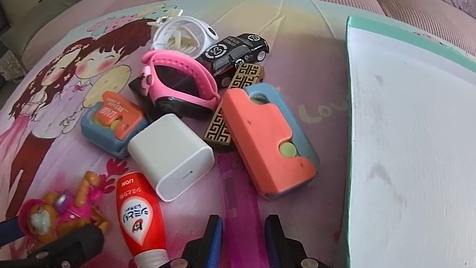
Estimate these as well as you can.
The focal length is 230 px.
> So the gripper opens to 0.02 meters. Is the white charger too wide for it?
yes
> Would a person carrying the pink watch over to the pink bottle have to move it toward the right or the left side of the photo?
right
> The red tube stays where it is. Does the pink bottle need to be moved left or right to reach it?
left
> To get the pink bottle onto the pink watch, is the required image direction down or up?
up
> Considering only the image's vertical axis, to reach the red tube, which way does the pink watch need to move?
down
> Moving the black toy car toward the red tube: is that a move to the left or to the right in this view?
left
> which direction in depth does the black toy car travel to get to the pink bottle: farther from the camera or closer to it?
closer
